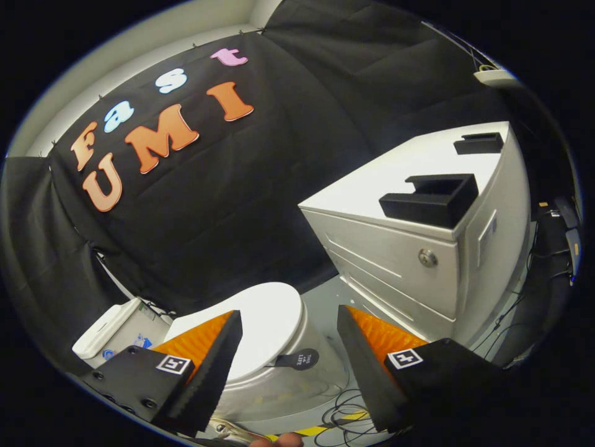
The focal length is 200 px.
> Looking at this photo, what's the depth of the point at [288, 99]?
approx. 1005 millimeters
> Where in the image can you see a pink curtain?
no pink curtain in this image
